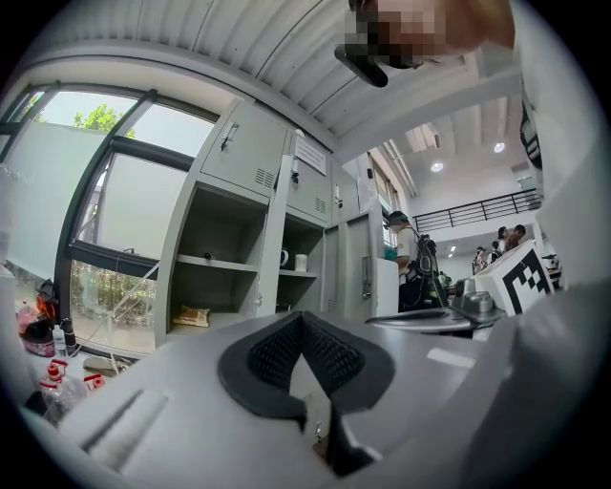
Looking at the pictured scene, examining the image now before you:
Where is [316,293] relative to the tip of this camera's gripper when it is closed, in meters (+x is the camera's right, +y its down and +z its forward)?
(0.052, 0.186, 0.532)

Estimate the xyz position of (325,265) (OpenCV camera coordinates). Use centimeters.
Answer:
(9.5, 10.3, 62.8)

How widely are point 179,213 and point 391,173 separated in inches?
244.97

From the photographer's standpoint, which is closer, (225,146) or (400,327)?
(400,327)

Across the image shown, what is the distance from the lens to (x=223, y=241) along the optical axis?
2.010 feet

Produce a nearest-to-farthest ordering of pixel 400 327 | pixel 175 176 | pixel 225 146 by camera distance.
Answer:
pixel 400 327 < pixel 225 146 < pixel 175 176

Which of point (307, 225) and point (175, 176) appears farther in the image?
point (175, 176)

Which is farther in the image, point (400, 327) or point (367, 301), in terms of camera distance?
point (367, 301)

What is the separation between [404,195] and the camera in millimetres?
5461

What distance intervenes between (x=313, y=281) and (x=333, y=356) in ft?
2.01

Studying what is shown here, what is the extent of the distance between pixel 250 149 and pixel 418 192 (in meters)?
7.60

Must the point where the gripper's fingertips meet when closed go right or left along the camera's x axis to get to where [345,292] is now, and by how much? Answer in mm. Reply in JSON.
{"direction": "right", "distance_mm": 140}

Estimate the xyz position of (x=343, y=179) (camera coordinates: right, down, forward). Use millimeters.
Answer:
(255, -405, 865)

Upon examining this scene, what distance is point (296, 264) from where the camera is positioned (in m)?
0.63

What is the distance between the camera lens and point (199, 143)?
100.6 centimetres

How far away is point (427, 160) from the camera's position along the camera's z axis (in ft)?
13.43

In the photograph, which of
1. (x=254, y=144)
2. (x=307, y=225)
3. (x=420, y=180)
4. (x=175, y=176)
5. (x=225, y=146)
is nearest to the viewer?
(x=225, y=146)

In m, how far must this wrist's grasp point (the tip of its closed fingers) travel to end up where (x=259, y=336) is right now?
0.05

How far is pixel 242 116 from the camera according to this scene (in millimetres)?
459

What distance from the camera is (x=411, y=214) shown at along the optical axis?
5.60 metres

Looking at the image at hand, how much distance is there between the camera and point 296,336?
9.7 cm

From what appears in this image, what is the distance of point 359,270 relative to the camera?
18.31 inches

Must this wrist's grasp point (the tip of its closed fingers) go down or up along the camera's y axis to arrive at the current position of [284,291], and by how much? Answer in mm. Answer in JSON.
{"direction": "down", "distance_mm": 249}

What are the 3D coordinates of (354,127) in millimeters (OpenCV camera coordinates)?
(659, -1476, 1512)

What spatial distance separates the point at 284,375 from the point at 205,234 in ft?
2.14

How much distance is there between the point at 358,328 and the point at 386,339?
19mm

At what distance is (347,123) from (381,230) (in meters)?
1.43
